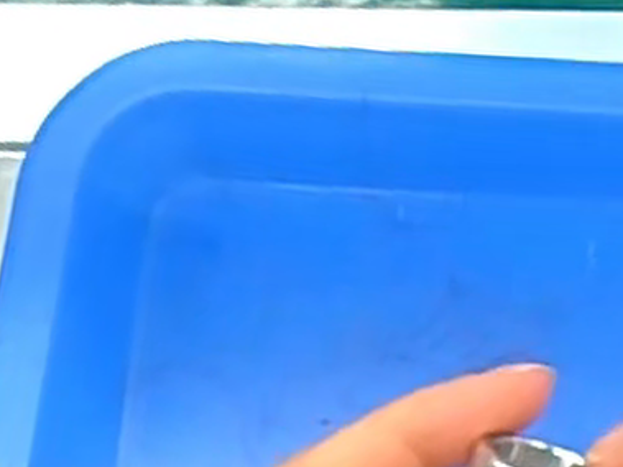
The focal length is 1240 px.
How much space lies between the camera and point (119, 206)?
280mm

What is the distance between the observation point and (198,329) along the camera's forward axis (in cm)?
28.7

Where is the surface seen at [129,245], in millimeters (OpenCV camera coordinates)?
(-40, 3, 283)

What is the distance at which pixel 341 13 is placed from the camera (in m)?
0.32

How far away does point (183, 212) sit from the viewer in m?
0.28

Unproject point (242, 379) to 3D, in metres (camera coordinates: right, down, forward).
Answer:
(-0.015, 0.033, 0.289)

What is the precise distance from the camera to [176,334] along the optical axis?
11.30 inches

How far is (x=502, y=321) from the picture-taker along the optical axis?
0.939 feet

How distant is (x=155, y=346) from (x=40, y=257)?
0.109 ft

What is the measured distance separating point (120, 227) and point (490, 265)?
0.08 meters

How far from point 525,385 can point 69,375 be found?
11.4cm

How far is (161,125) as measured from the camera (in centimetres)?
28.0

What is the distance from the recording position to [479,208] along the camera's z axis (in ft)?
0.94

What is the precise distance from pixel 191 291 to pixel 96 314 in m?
0.02

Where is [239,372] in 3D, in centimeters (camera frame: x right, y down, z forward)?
(-1.6, 3.2, 28.9)

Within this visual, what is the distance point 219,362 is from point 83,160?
55mm

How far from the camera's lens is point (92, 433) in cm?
27.6

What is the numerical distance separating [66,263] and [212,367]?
41 millimetres
